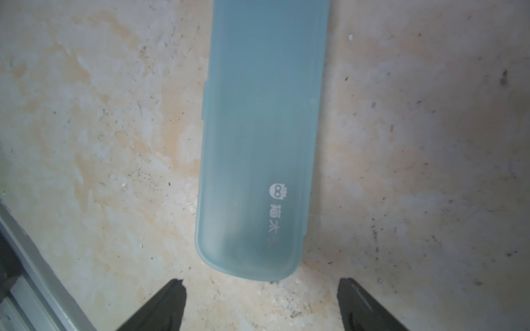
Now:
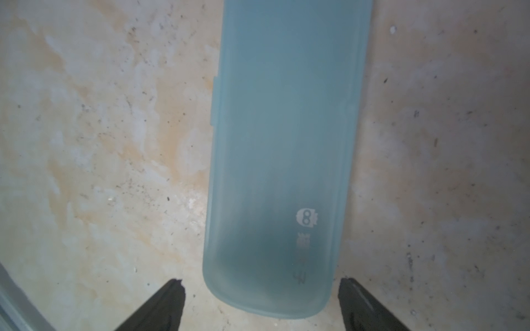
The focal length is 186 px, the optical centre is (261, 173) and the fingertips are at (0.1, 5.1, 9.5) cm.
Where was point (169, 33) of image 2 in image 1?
[172, 49]
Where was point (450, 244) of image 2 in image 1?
[409, 217]
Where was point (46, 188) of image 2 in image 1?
[72, 178]
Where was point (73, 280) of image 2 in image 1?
[91, 256]
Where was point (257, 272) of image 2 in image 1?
[241, 244]
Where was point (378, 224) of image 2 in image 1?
[345, 201]
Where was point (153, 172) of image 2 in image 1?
[157, 162]
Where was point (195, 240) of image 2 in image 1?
[190, 218]
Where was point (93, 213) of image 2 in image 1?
[108, 198]
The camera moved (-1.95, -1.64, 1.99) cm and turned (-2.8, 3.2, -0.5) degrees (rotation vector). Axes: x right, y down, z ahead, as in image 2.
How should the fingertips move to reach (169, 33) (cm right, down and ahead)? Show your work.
Same point in image 1: (172, 49)
Lens distortion: small
Without the rotation = (172, 49) rotated by (2.8, -3.2, 0.5) degrees = (157, 31)
Disparity in x = 157 - 169 = -12 px
Pixels from centre = 157 - 261 = -104 px
Depth = (focal length * move right - pixels from centre * move ahead) / disparity = (186 * (-1.95) - (-104) * 1.99) / (-12) = (-362.7 - (-206.96)) / (-12) = -155.74 / (-12) = 13.0 cm
Right of the camera ≈ -6.5 cm
Down from the camera ≈ -9.2 cm
Offset = (right, down, depth) - fingertips = (-6.5, -9.2, 13.0) - (0.1, 5.1, 9.5) = (-6.6, -14.3, 3.5) cm
Is that point where the fingertips would close? no
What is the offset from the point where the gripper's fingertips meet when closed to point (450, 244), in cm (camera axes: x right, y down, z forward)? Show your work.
Same point in image 1: (409, 217)
Lens distortion: small
Without the rotation = (409, 217) rotated by (2.8, -3.2, 0.5) degrees = (391, 207)
Disparity in x = 391 - 450 = -59 px
Pixels from centre = 391 - 261 = 130 px
Depth = (focal length * move right - pixels from centre * move ahead) / disparity = (186 * (-1.95) - 130 * 1.99) / (-59) = (-362.7 - 258.7) / (-59) = -621.4 / (-59) = 10.5 cm
Right of the camera ≈ 10.7 cm
Down from the camera ≈ 3.7 cm
Offset = (right, down, depth) - fingertips = (10.7, 3.7, 10.5) - (0.1, 5.1, 9.5) = (10.6, -1.4, 1.0) cm
Is that point where the fingertips would close? no
